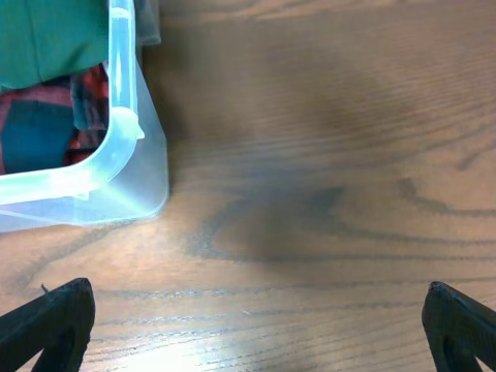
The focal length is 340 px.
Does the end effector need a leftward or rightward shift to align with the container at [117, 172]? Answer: Left.
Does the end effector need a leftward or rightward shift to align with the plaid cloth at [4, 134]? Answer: Left.
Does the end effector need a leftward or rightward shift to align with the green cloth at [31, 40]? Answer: Left.
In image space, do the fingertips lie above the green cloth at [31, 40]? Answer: No.
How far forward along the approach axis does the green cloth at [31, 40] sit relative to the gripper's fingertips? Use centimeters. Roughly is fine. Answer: Around 10 centimeters.
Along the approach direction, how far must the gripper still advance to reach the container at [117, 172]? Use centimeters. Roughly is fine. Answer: Around 6 centimeters.
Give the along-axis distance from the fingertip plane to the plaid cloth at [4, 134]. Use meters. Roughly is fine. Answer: Around 0.11 meters.
